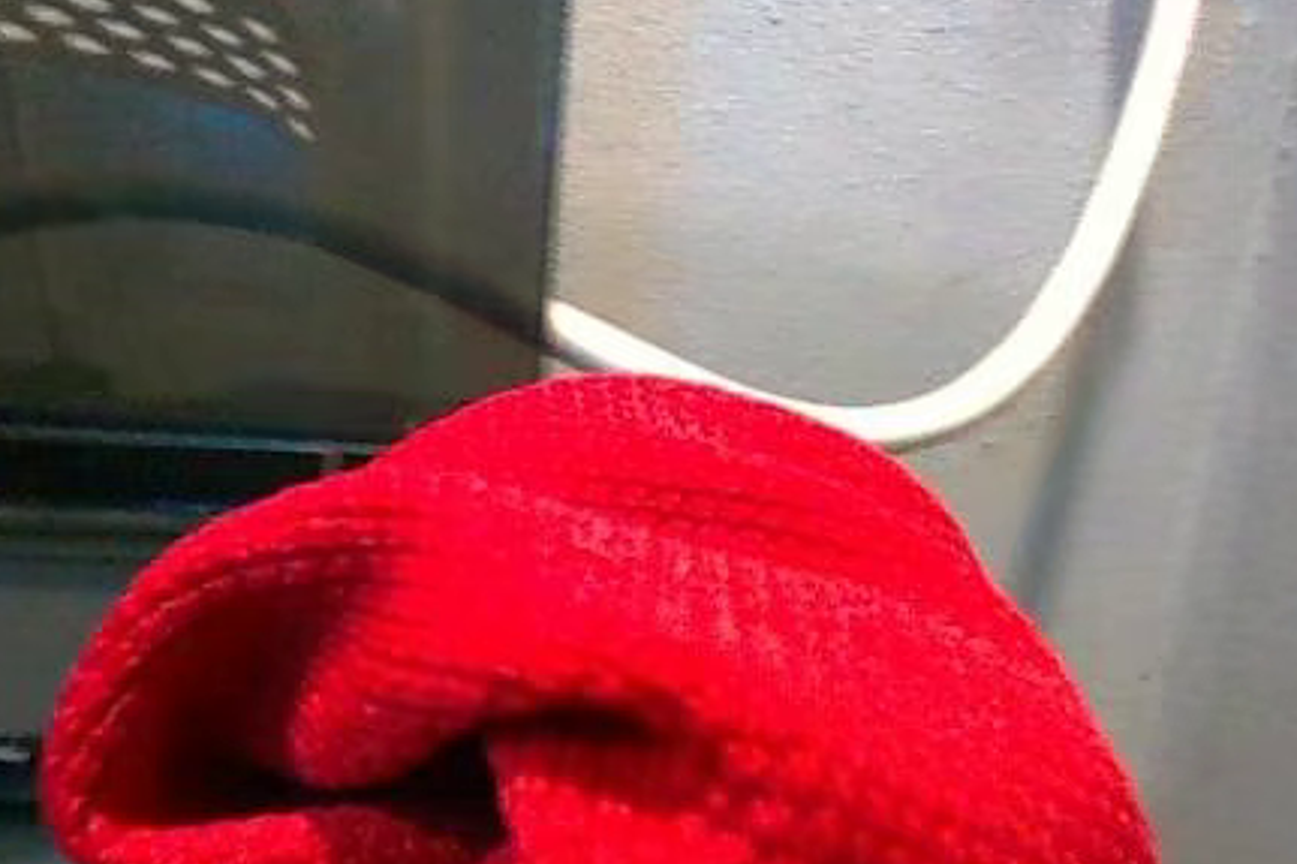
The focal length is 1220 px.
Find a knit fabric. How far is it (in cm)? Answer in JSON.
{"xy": [615, 721], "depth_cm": 6.0}
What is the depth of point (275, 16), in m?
0.341
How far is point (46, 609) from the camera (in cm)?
34.1
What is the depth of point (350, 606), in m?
0.066
